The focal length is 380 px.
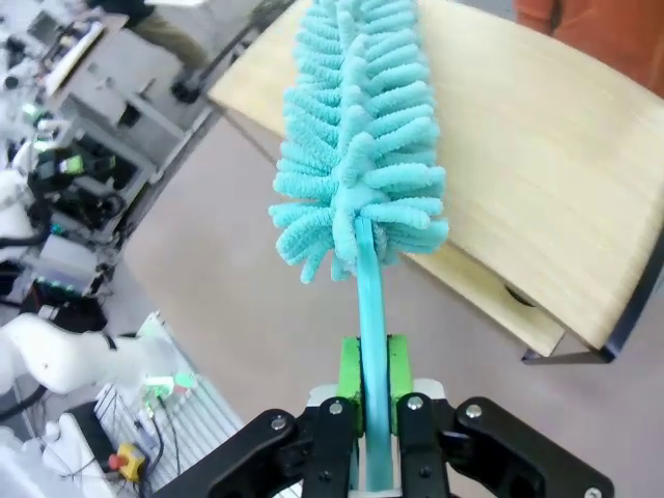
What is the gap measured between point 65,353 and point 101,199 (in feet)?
6.237

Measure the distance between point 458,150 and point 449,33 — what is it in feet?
0.347

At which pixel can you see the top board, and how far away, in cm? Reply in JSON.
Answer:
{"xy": [541, 175], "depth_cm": 18.6}

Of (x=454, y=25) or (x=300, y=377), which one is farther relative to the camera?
(x=300, y=377)

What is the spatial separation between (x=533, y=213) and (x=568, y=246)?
1.04 inches

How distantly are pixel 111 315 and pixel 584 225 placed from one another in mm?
2425

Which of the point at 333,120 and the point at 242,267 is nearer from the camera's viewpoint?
the point at 333,120

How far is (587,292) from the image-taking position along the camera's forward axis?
0.162 meters

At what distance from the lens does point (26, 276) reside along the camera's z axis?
1.931 meters

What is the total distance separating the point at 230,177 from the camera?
0.766m

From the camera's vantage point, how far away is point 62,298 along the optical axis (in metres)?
1.807

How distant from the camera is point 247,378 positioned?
0.611 meters

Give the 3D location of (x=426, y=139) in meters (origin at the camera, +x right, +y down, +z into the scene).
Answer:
(0.043, -0.051, 0.151)

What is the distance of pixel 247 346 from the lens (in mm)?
629

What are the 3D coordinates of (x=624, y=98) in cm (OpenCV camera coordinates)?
(19.1, -10.3, 17.0)

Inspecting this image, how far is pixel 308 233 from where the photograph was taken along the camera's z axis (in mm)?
158

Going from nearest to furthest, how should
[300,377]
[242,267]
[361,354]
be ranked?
1. [361,354]
2. [300,377]
3. [242,267]

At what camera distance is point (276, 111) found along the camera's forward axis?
0.284 metres
